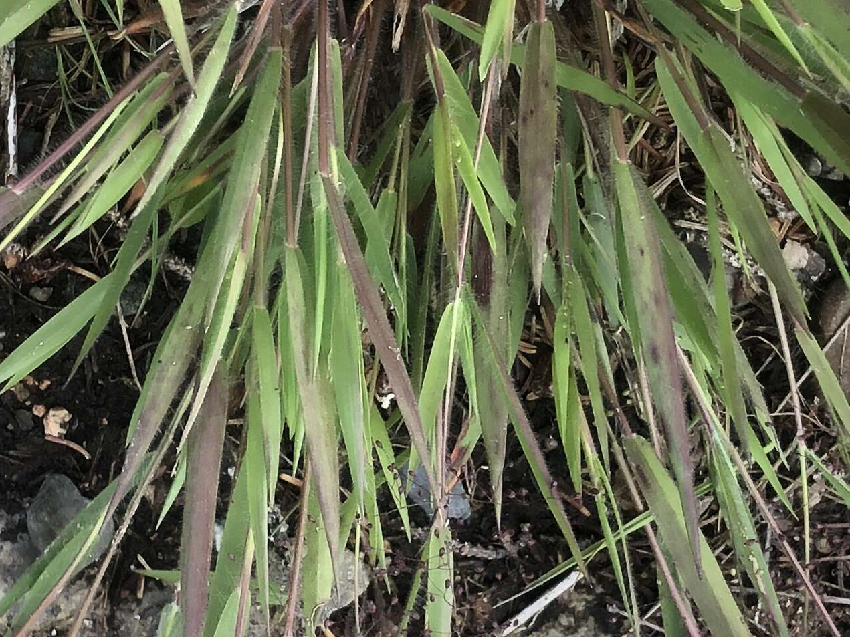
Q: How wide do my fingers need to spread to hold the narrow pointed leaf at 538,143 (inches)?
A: 0.3 in.
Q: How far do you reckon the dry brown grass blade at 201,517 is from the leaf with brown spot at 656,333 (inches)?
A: 3.8 in.
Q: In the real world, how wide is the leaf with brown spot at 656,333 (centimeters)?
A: 0.7 cm.
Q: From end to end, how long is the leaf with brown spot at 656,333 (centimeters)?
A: 7.9 cm.
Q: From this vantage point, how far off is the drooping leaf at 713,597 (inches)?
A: 10.0 in.
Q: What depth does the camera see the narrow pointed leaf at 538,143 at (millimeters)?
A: 238 mm.
